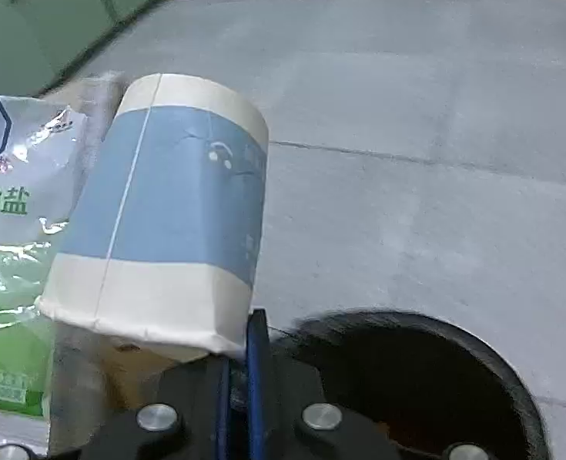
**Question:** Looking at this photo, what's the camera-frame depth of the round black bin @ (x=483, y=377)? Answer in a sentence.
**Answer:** From where the picture was taken, the round black bin @ (x=483, y=377) is about 0.400 metres away.

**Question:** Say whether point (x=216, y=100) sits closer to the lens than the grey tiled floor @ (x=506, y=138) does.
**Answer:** Yes.

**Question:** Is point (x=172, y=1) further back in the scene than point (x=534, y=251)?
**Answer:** Yes.

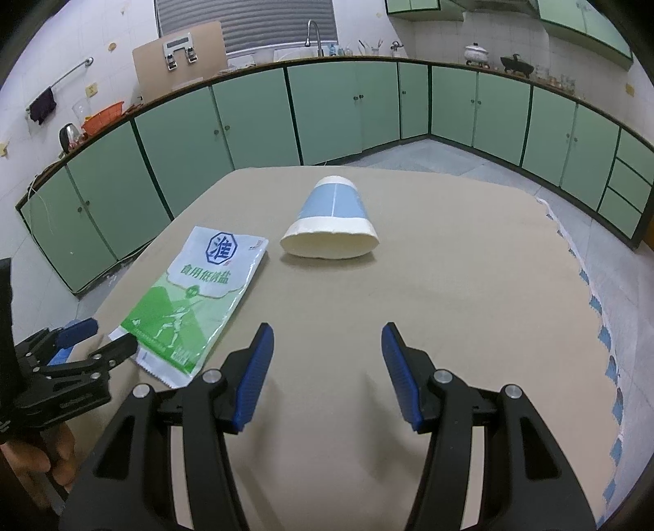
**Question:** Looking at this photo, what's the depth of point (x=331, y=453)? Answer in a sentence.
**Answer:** From where the picture was taken, point (x=331, y=453) is about 0.114 metres away.

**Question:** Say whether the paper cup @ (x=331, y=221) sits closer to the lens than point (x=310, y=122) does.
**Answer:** Yes.

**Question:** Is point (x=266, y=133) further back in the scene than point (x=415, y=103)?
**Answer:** No.

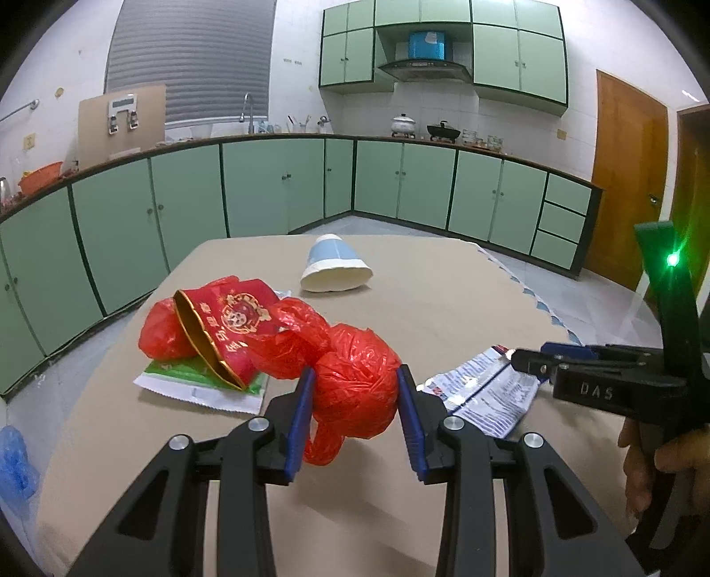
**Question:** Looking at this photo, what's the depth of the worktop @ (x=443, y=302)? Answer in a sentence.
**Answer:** From where the picture was taken, the worktop @ (x=443, y=302) is about 0.322 metres away.

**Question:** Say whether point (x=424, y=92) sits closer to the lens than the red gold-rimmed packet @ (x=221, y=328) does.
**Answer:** No.

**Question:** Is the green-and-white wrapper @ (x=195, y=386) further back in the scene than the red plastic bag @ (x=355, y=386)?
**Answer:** Yes.

